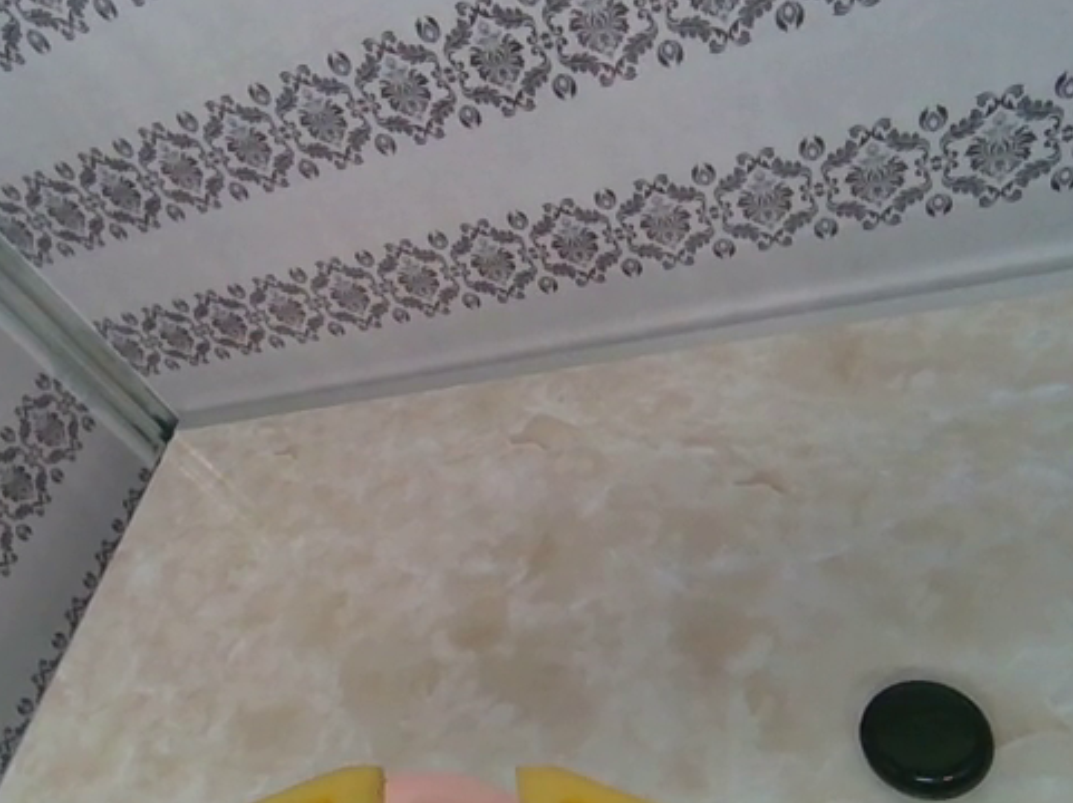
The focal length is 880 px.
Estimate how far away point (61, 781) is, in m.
0.587
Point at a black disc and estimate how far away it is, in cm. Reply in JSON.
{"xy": [926, 739], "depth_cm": 35.5}
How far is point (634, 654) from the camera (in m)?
0.458
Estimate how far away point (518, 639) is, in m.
0.495
